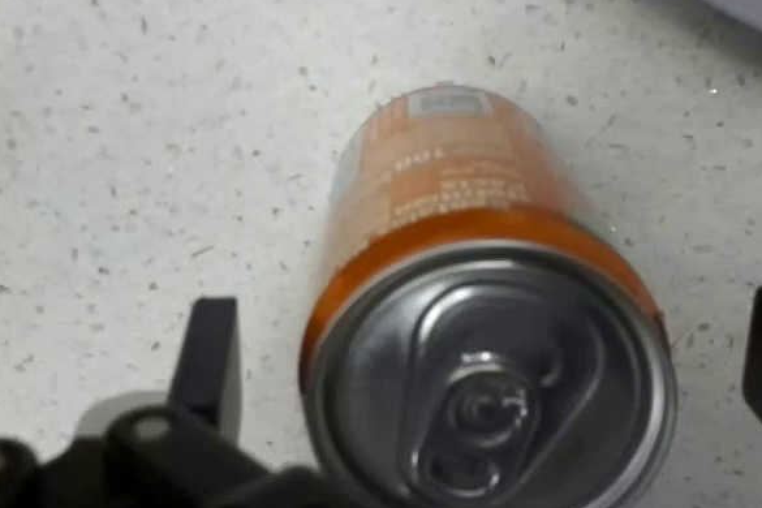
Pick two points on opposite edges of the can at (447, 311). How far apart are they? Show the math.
Actual span ≈ 4.9 cm
Edges: (319, 287), (670, 354)
Span in pixels = sqrt((670 - 319)^2 + (354 - 287)^2) = 357 px
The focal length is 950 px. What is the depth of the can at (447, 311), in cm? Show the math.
Distance from the camera = focal length * actual span / span in pixels = 950 * 4.9 / 357 = 13.0 cm
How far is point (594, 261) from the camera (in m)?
0.129
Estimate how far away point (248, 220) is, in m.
0.231
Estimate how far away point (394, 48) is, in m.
0.217
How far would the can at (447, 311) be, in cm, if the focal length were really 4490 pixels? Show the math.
Distance from the camera = focal length * actual span / span in pixels = 4490 * 4.9 / 357 = 61.6 cm
